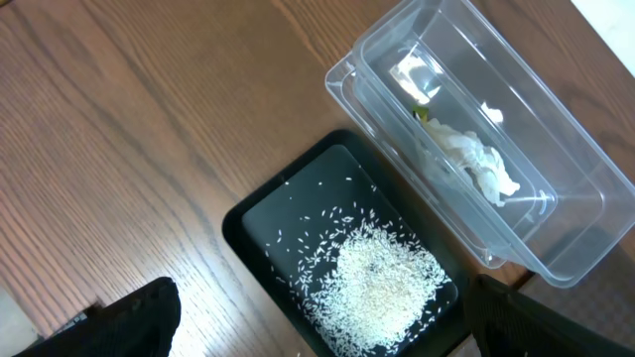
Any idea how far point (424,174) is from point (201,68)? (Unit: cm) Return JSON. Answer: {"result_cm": 30.7}
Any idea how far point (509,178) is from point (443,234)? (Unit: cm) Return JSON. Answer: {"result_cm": 10.3}
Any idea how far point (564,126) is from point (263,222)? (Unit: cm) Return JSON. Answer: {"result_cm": 34.9}
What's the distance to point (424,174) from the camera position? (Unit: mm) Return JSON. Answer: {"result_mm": 404}
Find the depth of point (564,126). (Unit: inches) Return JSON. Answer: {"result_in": 13.4}
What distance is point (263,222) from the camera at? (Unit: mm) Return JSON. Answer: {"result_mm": 386}
